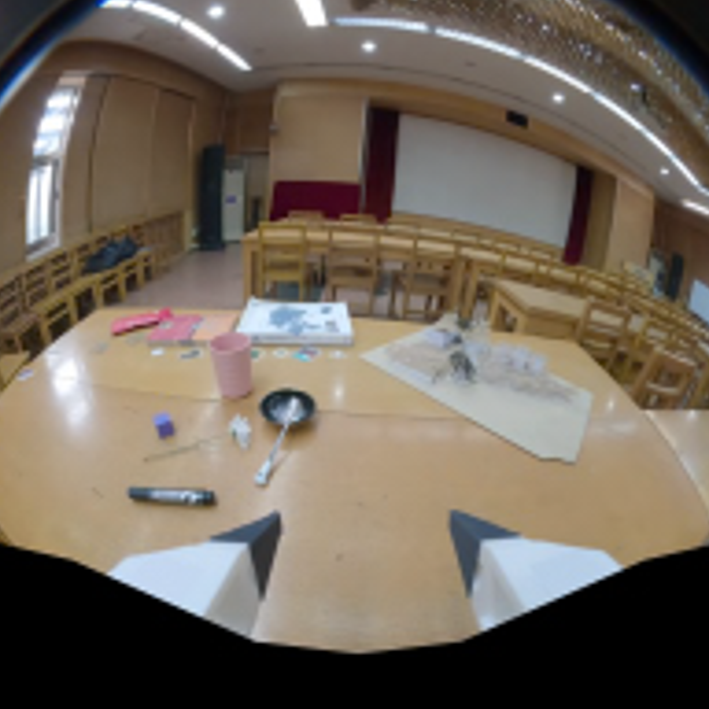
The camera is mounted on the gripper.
the pink plastic cup seen at <230, 367> further than 0.3 meters from cam
Answer:
Yes.
The flower seen at <459, 360> — depth? (Unit: m) Round it.
Answer:
0.65
At what distance from the camera does the black marker pen seen at <171, 496> appear? (Unit: m) Round it.
Answer:
0.34
Camera-to-small black ladle-like pan seen at <286, 411> range? (Unit: m) Round it.
Answer:
0.53
Tell me how far into the scene pixel <419, 153> sits, measured from the camera. (Unit: m) Round it.
Answer:
5.61
